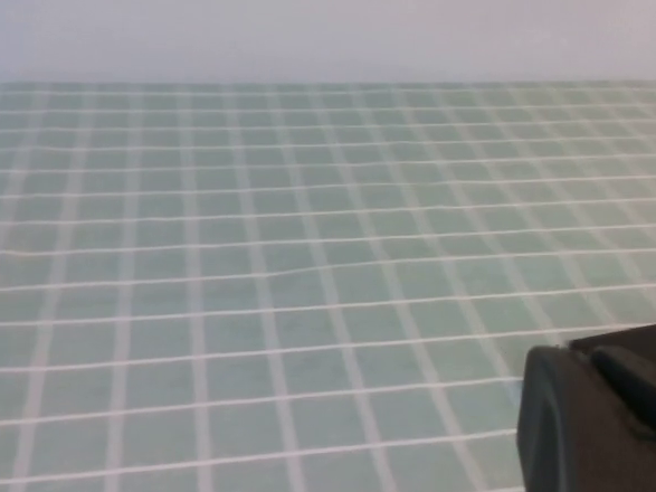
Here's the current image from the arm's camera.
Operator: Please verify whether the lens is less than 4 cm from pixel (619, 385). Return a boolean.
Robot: false
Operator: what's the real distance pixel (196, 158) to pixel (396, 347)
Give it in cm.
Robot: 28.8 cm
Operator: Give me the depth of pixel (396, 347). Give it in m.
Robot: 0.437 m
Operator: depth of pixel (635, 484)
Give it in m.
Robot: 0.072 m
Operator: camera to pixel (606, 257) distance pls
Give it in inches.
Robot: 20.8 in
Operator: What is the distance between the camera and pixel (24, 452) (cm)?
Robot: 35.9 cm
